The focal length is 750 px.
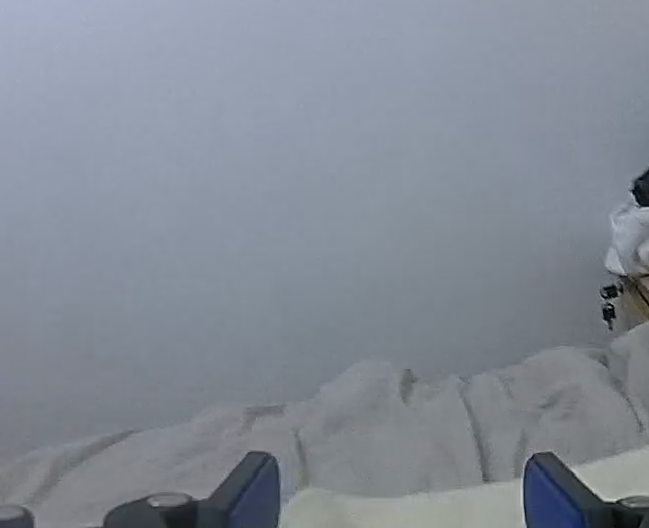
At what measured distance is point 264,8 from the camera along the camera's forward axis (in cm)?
129.4

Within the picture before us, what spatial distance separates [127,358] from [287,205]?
19.55 inches

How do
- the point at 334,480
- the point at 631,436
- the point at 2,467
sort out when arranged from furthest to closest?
the point at 2,467 → the point at 334,480 → the point at 631,436

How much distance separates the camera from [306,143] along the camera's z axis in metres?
1.335

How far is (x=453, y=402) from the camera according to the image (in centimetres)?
81.2

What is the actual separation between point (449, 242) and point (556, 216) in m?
0.194

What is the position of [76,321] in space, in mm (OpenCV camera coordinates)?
(-541, 120, 1563)

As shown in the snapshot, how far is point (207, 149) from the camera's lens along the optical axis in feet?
4.563

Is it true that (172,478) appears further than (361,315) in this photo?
No

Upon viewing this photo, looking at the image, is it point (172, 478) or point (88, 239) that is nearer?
point (172, 478)

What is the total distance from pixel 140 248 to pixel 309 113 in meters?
0.444

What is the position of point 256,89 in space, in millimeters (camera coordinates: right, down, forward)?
(-126, -317, 1336)

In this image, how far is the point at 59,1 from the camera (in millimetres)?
1402

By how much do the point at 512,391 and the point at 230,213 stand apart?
754 mm

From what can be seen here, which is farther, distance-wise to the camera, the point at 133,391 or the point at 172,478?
the point at 133,391

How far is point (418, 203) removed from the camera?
4.282ft

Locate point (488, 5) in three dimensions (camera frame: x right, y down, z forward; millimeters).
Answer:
(267, -439, 1189)

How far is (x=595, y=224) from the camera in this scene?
1.230 m

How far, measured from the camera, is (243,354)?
1.468 m

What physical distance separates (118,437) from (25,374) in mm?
763

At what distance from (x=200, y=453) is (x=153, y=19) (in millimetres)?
866

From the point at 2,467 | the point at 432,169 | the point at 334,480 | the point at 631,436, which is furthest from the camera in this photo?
the point at 432,169

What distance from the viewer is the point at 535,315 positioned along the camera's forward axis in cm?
129.4
